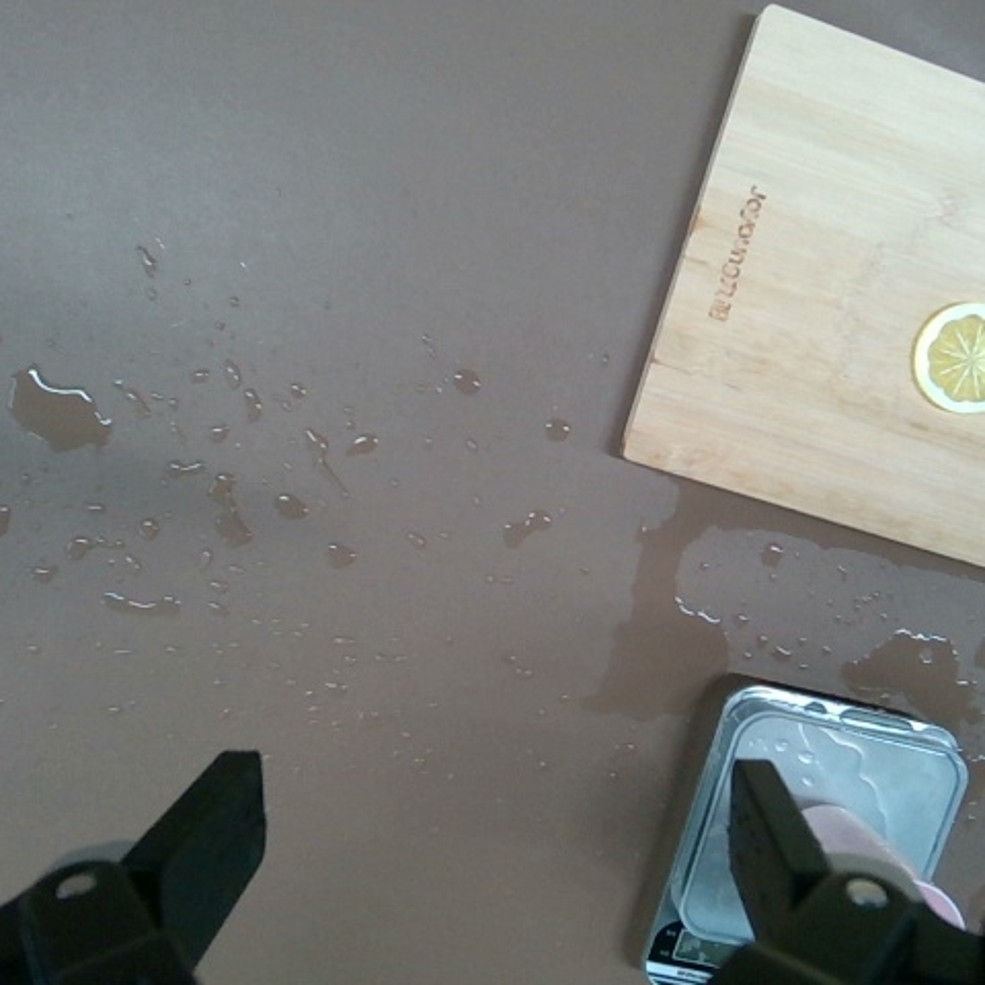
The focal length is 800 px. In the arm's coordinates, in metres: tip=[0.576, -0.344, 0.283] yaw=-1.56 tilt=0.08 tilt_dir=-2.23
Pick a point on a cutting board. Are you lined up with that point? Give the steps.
Cutting board: at (885, 189)
Where the gripper would land: (496, 541)
Offset right in the picture ≈ 0.209 m
Offset up in the picture ≈ 0.185 m
Picture right, in the arm's axes = (cos(yaw), sin(yaw)) = (cos(-1.56), sin(-1.56)) = (0.011, -1.000)
Picture up, in the arm's axes = (-sin(yaw), cos(yaw)) = (1.000, 0.011)
Move = offset right × picture right + offset up × picture up = 0.209 × (0.011, -1.000) + 0.185 × (1.000, 0.011) = (0.187, -0.207) m
New position = tip + move = (0.576, -0.344) + (0.187, -0.207) = (0.763, -0.551) m
Distance to move = √(0.187² + (-0.207)²) = 0.279 m
Lined up (within 0.02 m)? 0.279 ≥ 0.02, so no
